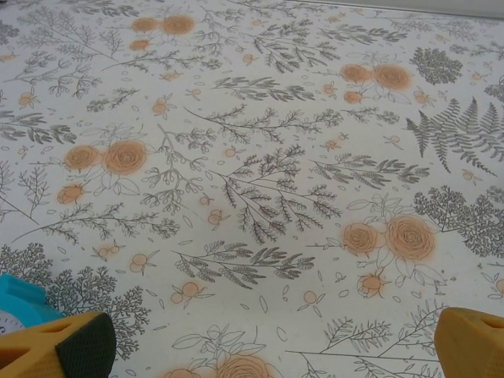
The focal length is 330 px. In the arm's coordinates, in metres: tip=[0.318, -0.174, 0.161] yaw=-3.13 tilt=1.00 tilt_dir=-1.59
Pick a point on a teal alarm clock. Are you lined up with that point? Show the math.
Teal alarm clock: at (23, 308)
Going straight down, the gripper lands at: (263, 374)
Gap right in the image ~ -0.149 m
Gap up in the image ~ 0.033 m
Image right, in the arm's axes = (cos(yaw), sin(yaw)) = (cos(-3.13), sin(-3.13)) = (-1.000, -0.012)
Image up, in the arm's axes = (-sin(yaw), cos(yaw)) = (0.012, -1.000)
Move = gap right * image right + gap up * image up = -0.149 * (-1.000, -0.012) + 0.033 * (0.012, -1.000) = (0.149, -0.031) m
Goal = tip + move = (0.318, -0.174) + (0.149, -0.031) = (0.467, -0.205) m
Length of the move = sqrt(0.149**2 + (-0.031)**2) = 0.152 m
Lined up (within 0.02 m)? 0.152 >= 0.02, so no
